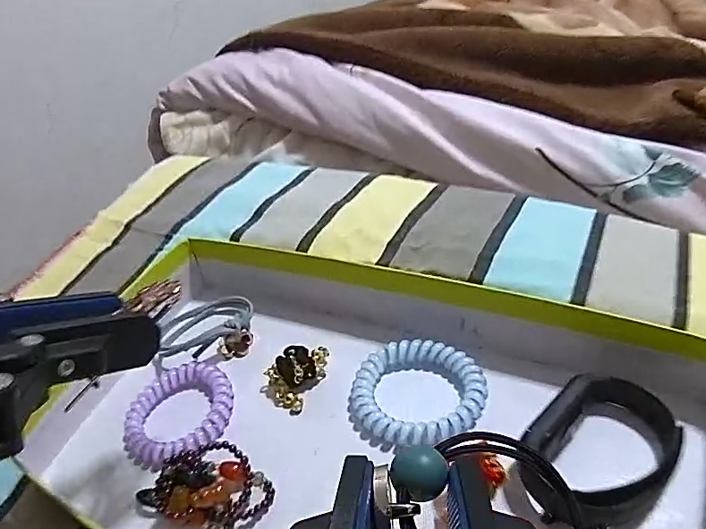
Given the teal bead and the gold charm @ x=298, y=368, the farther one from the lens is the gold charm.
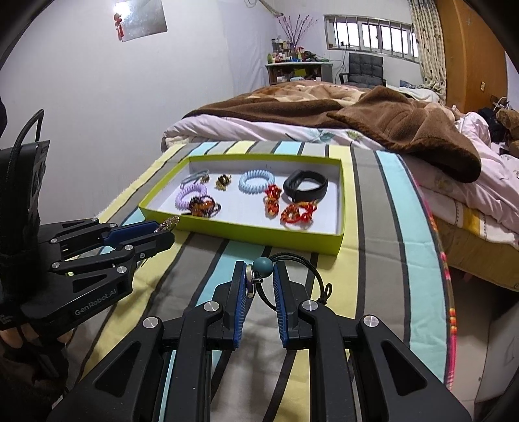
Given the teal bead and the brown blanket @ x=406, y=125, the farther one from the lens is the brown blanket.
